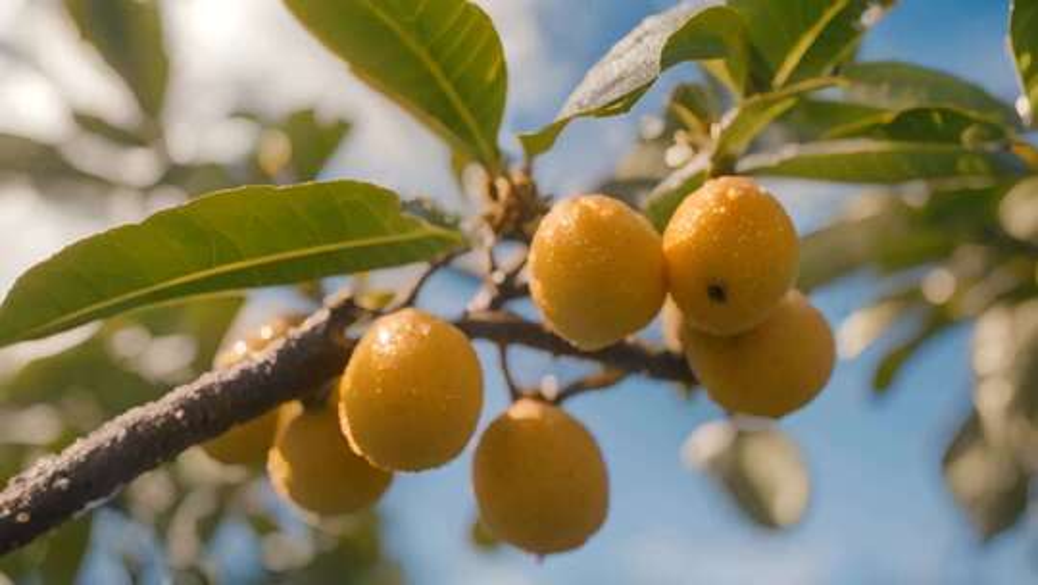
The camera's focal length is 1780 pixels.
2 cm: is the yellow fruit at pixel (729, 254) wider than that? yes
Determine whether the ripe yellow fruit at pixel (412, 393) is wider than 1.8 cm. yes
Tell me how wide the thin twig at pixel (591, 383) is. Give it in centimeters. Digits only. 0.4
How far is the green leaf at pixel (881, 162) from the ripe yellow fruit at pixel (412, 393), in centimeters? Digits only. 16.2
